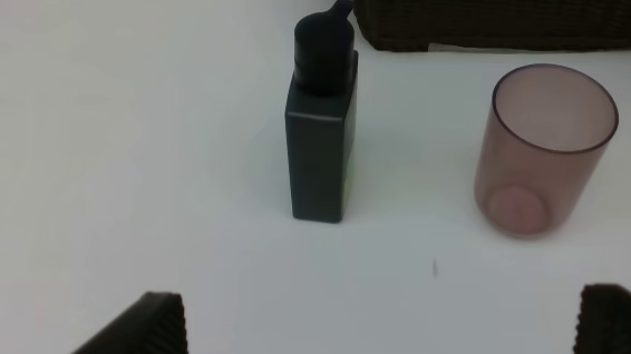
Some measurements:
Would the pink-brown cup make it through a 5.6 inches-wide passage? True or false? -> True.
